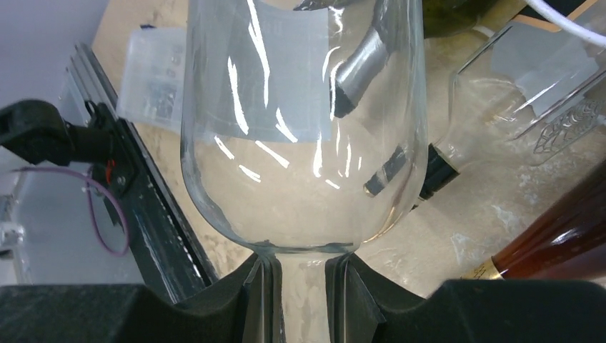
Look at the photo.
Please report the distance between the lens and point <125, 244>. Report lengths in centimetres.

50.9 cm.

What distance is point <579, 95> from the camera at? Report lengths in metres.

0.152 m.

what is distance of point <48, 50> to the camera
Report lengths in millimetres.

646 mm.

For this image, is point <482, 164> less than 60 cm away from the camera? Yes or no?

Yes.

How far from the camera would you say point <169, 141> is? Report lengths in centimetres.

47.5 cm.

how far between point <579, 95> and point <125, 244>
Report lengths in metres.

0.585 m.

